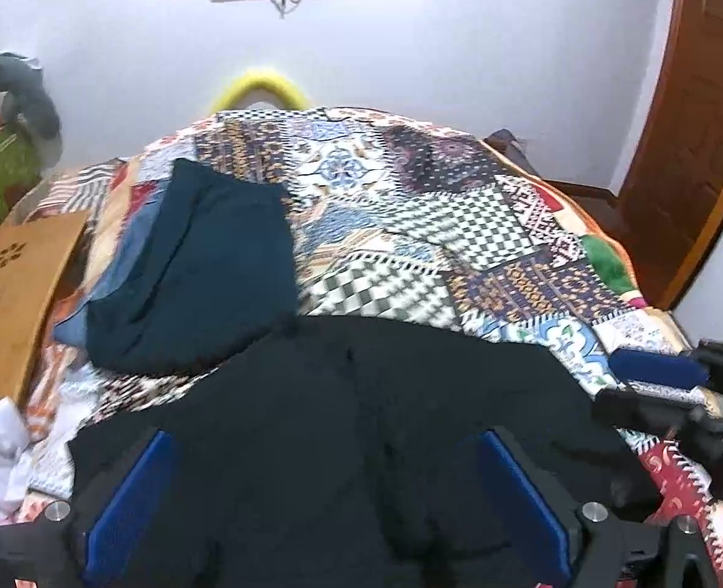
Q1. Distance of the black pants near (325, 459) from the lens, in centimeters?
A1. roughly 21.6 cm

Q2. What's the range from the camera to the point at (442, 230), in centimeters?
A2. roughly 54.1 cm

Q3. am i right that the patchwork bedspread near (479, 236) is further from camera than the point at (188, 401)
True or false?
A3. true

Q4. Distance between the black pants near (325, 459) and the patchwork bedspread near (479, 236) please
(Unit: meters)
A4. roughly 0.460 m

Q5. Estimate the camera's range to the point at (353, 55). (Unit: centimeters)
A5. roughly 129.4 cm

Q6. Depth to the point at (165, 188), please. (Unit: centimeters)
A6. roughly 51.7 cm

